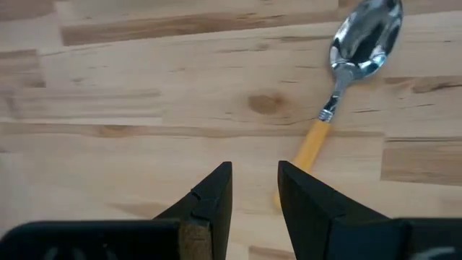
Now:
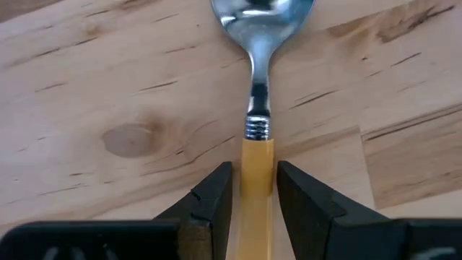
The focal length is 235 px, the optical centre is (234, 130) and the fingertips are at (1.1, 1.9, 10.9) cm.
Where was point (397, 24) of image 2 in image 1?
[425, 85]
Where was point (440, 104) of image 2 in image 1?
[438, 134]
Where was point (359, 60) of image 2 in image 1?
[397, 98]
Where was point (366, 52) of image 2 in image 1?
[403, 95]
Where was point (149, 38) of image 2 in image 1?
[290, 57]
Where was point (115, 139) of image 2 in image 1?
[254, 101]
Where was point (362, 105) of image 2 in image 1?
[390, 122]
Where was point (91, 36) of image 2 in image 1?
[262, 48]
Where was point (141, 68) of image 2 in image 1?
[281, 70]
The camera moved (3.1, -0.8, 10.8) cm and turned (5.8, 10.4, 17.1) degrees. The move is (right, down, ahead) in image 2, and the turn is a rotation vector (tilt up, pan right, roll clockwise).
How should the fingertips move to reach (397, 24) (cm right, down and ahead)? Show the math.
Match in image 1: (425, 85)
Lens distortion: small
Corrected for the turn = (425, 85) rotated by (-5.8, -10.4, -17.1) degrees = (345, 71)
Shift in x = 345 - 397 = -52 px
Pixels from centre = 345 - 234 = 111 px
Depth = (focal length × move right - pixels from centre × move ahead) / shift = (235 × 3.1 - 111 × 10.8) / (-52) = (728.5 - 1198.8) / (-52) = -470.3 / (-52) = 9.0 cm
Right of the camera = (x - centre x) × depth / focal length = (397 - 234) × 9.0 / 235 = 6.2 cm
Down from the camera = (y - centre y) × depth / focal length = (24 - 130) × 9.0 / 235 = -4.1 cm
Offset = (right, down, depth) - fingertips = (6.2, -4.1, 9.0) - (1.1, 1.9, 10.9) = (5.1, -6.0, -1.9) cm
Between the fingers? no
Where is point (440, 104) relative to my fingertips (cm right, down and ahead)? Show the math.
Match in image 1: (438, 134)
Lens distortion: small
Corrected for the turn = (438, 134) rotated by (-5.8, -10.4, -17.1) degrees = (369, 109)
Shift in x = 369 - 440 = -71 px
Pixels from centre = 369 - 234 = 135 px
Depth = (focal length × move right - pixels from centre × move ahead) / shift = (235 × 3.1 - 135 × 10.8) / (-71) = (728.5 - 1458) / (-71) = -729.5 / (-71) = 10.3 cm
Right of the camera ≈ 9.2 cm
Down from the camera ≈ -1.2 cm
Offset = (right, down, depth) - fingertips = (9.2, -1.2, 10.3) - (1.1, 1.9, 10.9) = (8.1, -3.1, -0.6) cm
Between the fingers? no
